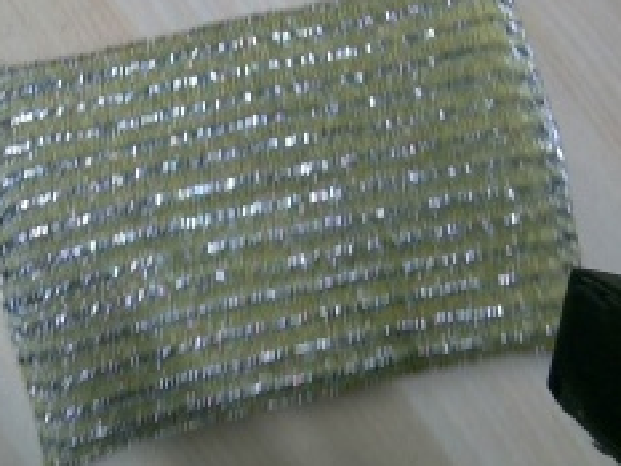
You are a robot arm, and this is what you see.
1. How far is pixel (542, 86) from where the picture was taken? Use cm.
15.5 centimetres.
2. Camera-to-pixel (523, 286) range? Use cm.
14.8 centimetres.
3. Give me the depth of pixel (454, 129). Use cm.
14.9 centimetres.
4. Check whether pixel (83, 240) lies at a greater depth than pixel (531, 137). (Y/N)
N.
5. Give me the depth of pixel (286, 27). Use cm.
14.4 centimetres.
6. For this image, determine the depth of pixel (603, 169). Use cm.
15.6 centimetres.
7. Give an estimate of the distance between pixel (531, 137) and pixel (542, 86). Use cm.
1.4 centimetres.
